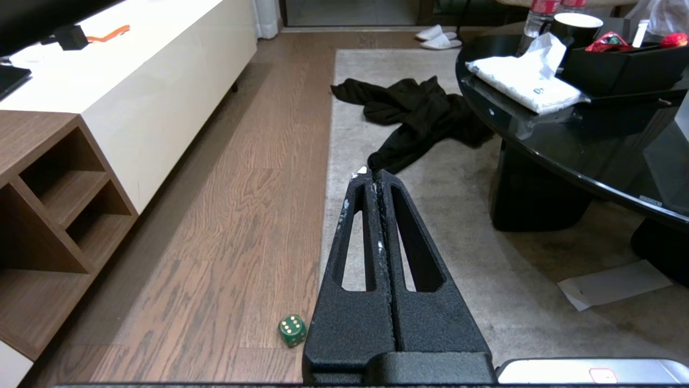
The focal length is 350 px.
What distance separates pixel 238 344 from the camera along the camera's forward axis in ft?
2.483

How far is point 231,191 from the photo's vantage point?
1122 mm

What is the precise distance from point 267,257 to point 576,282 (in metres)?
0.771

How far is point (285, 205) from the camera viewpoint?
1.066m

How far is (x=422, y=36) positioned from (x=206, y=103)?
1.440 meters

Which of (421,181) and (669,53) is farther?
(421,181)

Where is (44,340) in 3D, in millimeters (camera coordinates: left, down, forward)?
(537, 258, 653)

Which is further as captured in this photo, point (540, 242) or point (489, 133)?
point (489, 133)

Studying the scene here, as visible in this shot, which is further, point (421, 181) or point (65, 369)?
point (421, 181)

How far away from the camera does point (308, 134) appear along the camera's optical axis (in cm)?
135.0

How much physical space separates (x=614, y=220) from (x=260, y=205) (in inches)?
40.50

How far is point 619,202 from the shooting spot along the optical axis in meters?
0.475

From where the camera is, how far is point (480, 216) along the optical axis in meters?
1.009

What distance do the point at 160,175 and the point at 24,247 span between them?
349 millimetres

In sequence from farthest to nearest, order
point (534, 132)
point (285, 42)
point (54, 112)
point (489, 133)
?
point (285, 42) → point (489, 133) → point (54, 112) → point (534, 132)

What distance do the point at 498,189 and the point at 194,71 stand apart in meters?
0.978

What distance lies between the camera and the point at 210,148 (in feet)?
4.251

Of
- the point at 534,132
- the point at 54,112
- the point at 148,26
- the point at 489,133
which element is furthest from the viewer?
the point at 489,133

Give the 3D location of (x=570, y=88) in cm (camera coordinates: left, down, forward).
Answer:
(-43.0, -20.7, 63.7)

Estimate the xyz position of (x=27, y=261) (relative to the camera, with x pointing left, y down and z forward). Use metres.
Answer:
(0.627, 0.124, 0.719)

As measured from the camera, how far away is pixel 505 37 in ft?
2.921

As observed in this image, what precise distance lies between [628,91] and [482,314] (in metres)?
0.525

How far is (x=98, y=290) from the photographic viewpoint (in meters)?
0.863
